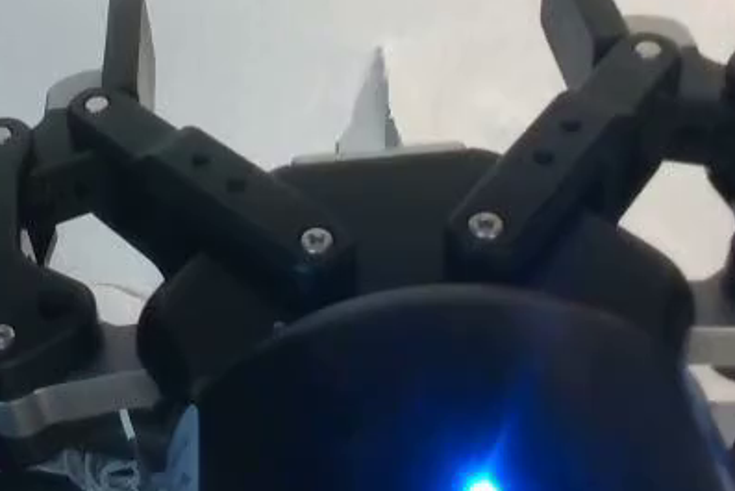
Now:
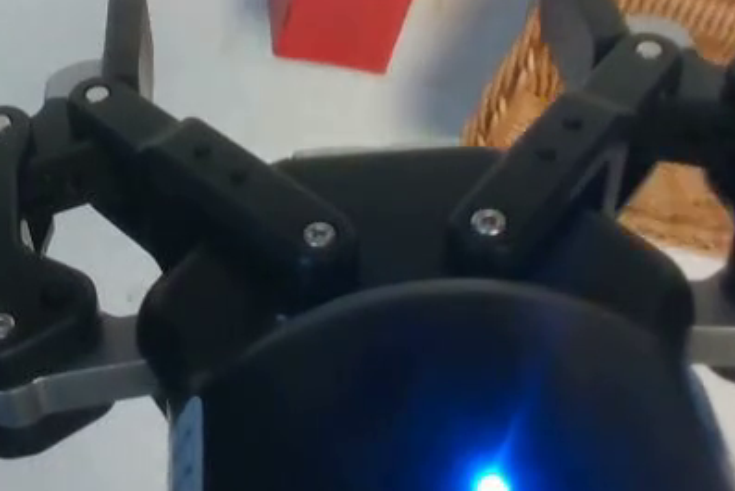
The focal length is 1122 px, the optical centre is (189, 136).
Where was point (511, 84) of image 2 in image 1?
out of view
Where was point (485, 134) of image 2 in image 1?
out of view
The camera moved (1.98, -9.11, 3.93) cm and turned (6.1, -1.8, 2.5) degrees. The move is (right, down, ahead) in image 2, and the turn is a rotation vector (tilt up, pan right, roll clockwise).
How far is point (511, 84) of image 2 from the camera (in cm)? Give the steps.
Match in image 1: out of view, so can't triangulate
Estimated depth ≈ 46.3 cm
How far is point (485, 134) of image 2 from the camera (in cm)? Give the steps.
Match in image 1: out of view, so can't triangulate
Estimated depth ≈ 47.8 cm
